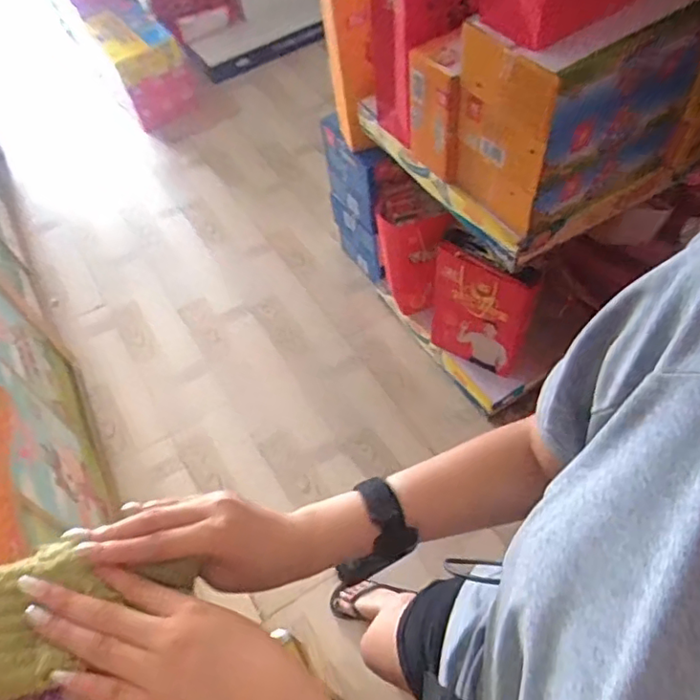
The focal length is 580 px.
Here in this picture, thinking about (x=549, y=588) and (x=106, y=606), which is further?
(x=106, y=606)

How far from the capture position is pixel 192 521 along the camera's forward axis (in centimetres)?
39.1

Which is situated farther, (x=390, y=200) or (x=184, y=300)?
(x=184, y=300)

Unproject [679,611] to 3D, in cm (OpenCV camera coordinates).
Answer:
(12.8, 10.1, 22.2)

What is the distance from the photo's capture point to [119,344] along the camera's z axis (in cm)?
187.7

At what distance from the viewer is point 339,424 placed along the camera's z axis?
1665 millimetres

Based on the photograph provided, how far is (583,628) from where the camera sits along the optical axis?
0.891 ft

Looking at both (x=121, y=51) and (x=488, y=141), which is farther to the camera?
(x=121, y=51)

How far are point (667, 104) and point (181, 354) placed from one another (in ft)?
4.671

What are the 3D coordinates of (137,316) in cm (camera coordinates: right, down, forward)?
(-69.6, -11.0, 193.6)

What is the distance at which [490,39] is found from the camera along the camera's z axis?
2.702 ft

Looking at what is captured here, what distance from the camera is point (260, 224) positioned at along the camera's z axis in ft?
6.840

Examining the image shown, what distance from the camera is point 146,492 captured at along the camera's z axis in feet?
5.150

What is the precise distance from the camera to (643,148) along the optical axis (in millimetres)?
1018

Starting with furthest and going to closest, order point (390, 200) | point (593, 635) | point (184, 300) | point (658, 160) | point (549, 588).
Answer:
point (184, 300)
point (390, 200)
point (658, 160)
point (549, 588)
point (593, 635)

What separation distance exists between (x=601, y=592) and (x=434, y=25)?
1036 mm

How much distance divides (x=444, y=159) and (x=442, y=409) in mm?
747

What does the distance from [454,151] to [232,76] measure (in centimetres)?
179.9

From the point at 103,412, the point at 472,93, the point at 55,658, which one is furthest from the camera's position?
the point at 103,412

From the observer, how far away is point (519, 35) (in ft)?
2.801

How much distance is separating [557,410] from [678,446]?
103 millimetres

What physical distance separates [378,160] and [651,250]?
820 mm

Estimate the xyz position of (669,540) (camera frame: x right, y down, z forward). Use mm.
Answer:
(131, 78, 235)
